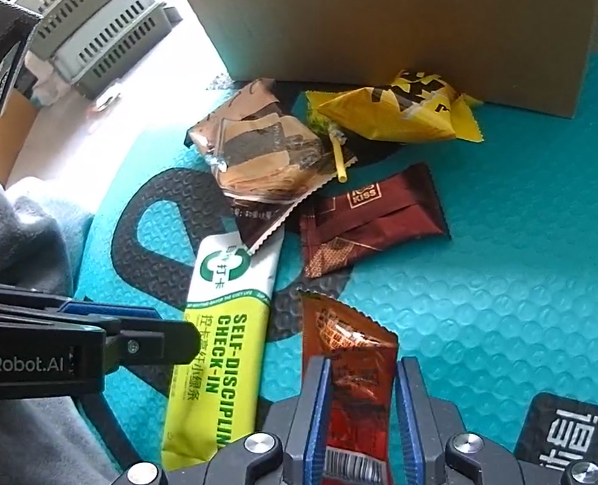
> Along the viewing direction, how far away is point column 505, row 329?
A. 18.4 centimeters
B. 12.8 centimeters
B.
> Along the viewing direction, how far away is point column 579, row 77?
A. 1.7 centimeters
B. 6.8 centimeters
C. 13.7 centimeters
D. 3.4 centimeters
C.
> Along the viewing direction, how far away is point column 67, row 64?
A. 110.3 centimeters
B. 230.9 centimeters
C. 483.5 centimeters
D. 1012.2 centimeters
A.
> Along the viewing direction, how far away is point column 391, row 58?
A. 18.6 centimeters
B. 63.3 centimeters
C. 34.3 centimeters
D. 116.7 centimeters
A.
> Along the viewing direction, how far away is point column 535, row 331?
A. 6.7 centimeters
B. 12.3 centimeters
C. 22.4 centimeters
B.
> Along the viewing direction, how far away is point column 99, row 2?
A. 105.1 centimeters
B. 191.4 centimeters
A.
